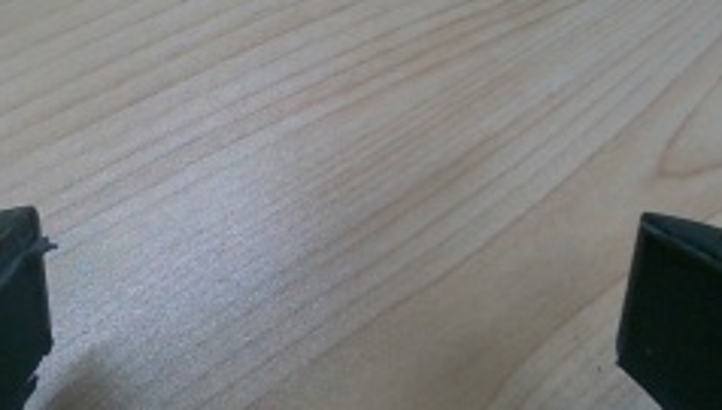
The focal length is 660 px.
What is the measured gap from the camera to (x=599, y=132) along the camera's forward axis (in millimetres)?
150

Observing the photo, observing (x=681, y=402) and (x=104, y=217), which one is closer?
(x=681, y=402)

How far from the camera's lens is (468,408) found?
111 mm

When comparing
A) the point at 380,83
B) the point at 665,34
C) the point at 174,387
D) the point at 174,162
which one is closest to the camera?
the point at 174,387

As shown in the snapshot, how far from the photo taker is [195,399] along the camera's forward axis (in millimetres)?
102

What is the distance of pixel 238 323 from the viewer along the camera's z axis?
110 millimetres

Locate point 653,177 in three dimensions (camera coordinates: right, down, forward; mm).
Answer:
(60, -6, 146)

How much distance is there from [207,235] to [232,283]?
0.01m

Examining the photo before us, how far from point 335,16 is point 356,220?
0.06 m

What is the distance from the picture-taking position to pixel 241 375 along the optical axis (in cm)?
10.6

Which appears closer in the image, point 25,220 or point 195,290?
point 25,220

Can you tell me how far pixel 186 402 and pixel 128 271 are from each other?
0.03m

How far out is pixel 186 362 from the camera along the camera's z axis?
0.10 m

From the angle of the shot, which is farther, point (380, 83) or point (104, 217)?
point (380, 83)

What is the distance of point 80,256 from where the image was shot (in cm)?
11.1

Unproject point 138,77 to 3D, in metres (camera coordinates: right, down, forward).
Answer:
(-0.048, -0.027, 0.135)

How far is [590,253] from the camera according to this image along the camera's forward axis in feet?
0.43

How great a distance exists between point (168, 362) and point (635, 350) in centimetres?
6.9

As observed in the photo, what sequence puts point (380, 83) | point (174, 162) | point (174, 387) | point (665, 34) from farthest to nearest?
point (665, 34) → point (380, 83) → point (174, 162) → point (174, 387)

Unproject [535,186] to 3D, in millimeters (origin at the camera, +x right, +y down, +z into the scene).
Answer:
(34, -4, 139)

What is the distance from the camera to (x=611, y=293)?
0.13 meters

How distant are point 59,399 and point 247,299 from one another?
0.04m
